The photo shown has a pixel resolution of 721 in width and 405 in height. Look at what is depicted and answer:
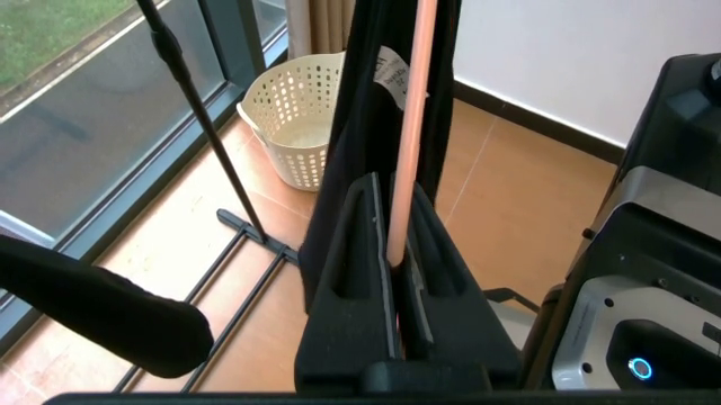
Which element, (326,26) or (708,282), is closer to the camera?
(708,282)

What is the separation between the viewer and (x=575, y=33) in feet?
3.863

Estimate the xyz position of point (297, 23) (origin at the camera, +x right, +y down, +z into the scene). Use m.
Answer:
(-0.211, -0.641, 1.291)

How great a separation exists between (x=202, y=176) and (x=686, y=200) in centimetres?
137.9

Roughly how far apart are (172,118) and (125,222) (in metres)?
0.423

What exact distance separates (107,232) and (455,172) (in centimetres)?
126.2

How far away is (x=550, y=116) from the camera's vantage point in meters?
1.456

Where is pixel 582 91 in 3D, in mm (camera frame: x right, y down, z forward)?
(821, -405, 1313)

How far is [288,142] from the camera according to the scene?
4.702 feet

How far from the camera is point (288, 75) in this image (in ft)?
4.153

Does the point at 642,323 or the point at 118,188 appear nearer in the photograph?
the point at 642,323

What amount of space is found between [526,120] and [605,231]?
4.217ft

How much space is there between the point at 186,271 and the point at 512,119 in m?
1.395

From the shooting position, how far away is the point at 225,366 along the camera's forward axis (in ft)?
3.514

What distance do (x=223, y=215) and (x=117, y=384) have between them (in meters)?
0.579

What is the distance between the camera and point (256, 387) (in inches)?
40.96

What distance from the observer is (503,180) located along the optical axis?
1.413 meters

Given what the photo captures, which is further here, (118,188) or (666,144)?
(118,188)

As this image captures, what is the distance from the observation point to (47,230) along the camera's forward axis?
1161 mm

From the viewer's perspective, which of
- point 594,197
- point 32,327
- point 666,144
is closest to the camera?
point 666,144

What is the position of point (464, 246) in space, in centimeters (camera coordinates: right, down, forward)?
(37.6, 15.4, 127.7)

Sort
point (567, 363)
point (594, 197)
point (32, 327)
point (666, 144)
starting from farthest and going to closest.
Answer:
point (594, 197) → point (32, 327) → point (666, 144) → point (567, 363)

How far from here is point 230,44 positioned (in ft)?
4.323
